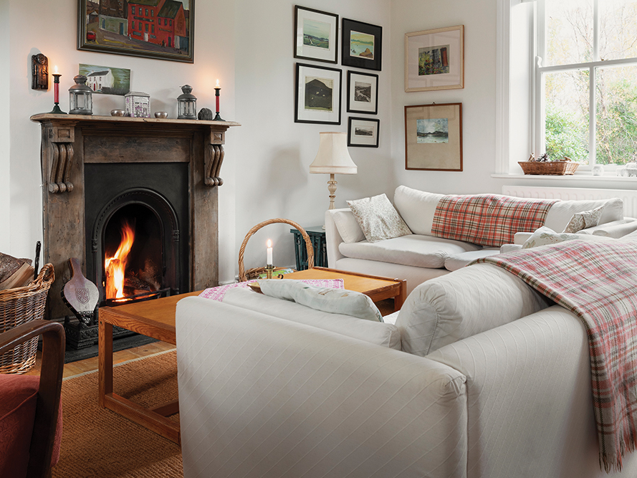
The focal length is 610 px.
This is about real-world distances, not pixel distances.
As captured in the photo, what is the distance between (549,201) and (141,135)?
9.38 feet

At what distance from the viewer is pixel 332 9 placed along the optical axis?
5448 mm

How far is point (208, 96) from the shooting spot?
4.35m

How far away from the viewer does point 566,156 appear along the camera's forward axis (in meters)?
5.34

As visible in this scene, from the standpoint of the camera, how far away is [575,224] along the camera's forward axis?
374 cm

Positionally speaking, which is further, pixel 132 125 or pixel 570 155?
pixel 570 155

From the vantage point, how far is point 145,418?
2511 millimetres

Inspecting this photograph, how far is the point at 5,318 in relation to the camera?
3.05 m

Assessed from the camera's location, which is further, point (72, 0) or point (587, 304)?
point (72, 0)

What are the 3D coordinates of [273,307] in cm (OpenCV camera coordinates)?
(-14, 21, 182)

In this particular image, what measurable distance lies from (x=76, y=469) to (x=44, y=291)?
135cm

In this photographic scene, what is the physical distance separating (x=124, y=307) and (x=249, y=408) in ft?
4.40

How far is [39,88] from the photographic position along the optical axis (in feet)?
11.5

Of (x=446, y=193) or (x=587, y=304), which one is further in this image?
(x=446, y=193)

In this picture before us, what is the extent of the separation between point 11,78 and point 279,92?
220cm

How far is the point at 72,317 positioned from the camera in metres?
3.69

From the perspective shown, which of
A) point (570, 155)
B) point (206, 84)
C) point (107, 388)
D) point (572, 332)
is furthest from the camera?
point (570, 155)

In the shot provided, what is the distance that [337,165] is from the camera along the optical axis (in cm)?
499

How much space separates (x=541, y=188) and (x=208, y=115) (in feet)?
9.31

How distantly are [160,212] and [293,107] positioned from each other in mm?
1636

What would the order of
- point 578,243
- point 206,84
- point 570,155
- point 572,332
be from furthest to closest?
point 570,155 > point 206,84 > point 578,243 > point 572,332

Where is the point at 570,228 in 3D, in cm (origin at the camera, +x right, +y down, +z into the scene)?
(156, -6, 373)

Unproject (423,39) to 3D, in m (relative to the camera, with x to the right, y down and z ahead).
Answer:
(1.01, -1.91, 5.79)
